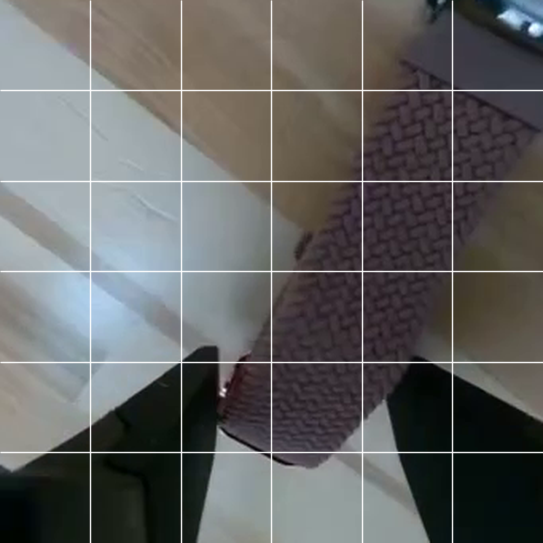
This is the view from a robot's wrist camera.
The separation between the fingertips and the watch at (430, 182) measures 2.2 in.
